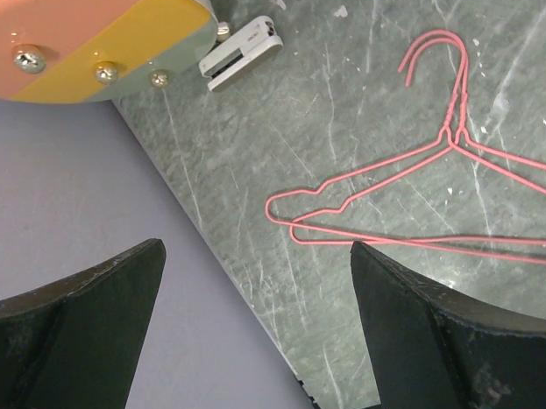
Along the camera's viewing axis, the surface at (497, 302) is 371 millimetres out.
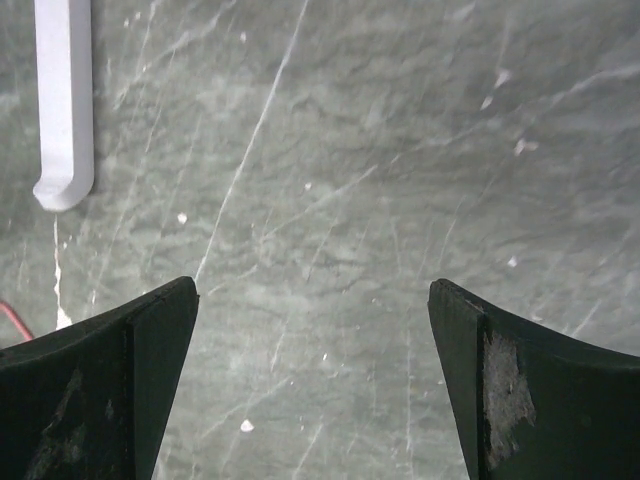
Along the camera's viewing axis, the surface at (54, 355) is 75 millimetres out.
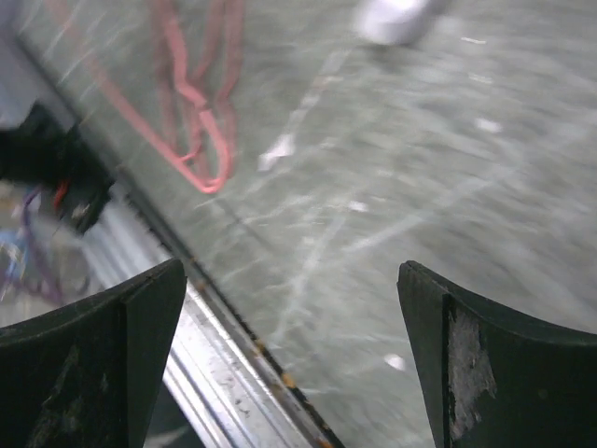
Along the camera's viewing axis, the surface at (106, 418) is 90 millimetres out.
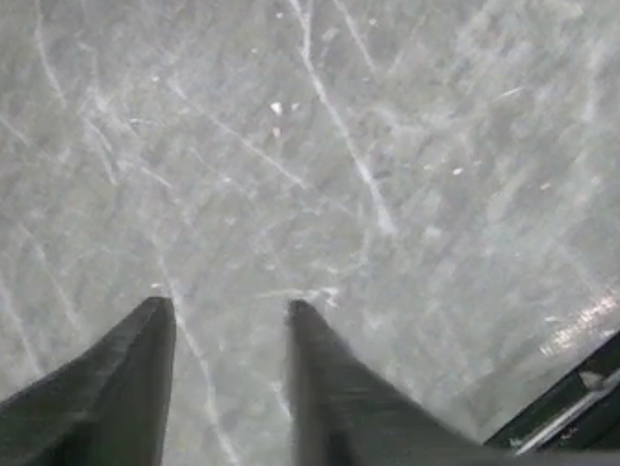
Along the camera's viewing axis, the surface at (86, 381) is 102 millimetres out.
